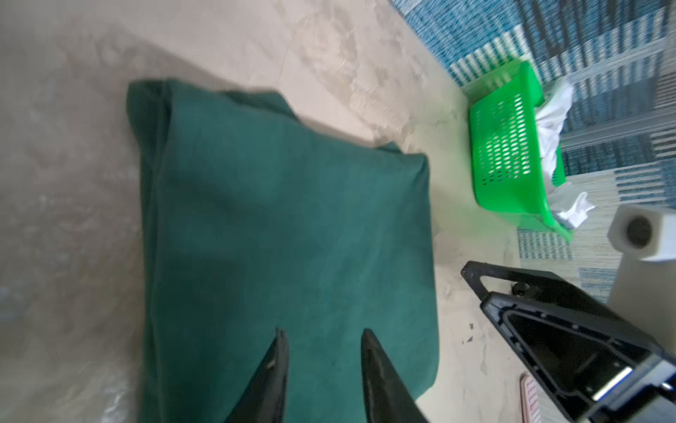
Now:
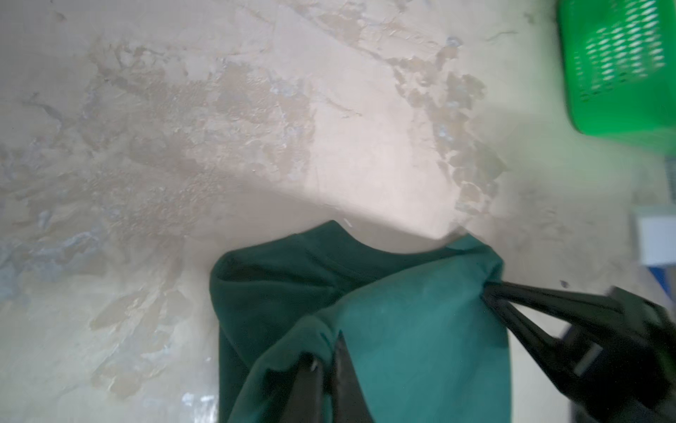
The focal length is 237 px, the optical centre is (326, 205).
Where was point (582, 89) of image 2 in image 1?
[483, 175]
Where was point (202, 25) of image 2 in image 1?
[209, 44]
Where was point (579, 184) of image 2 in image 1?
[478, 245]
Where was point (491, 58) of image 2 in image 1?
[434, 139]
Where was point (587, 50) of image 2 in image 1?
[487, 148]
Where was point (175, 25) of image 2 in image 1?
[178, 35]
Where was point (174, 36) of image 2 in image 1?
[176, 47]
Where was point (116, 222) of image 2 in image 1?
[54, 273]
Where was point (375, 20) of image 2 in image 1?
[362, 88]
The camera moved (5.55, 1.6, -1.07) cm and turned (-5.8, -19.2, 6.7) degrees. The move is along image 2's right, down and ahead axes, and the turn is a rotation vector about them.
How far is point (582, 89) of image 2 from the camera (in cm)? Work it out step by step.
Match in image 1: (483, 175)
Lens distortion: small, but non-square pixels can throw off triangulation
Estimated depth ≈ 30.7 cm
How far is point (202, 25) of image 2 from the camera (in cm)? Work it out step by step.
Match in image 1: (209, 44)
Lens distortion: small, but non-square pixels can throw off triangulation
Estimated depth ≈ 17.1 cm
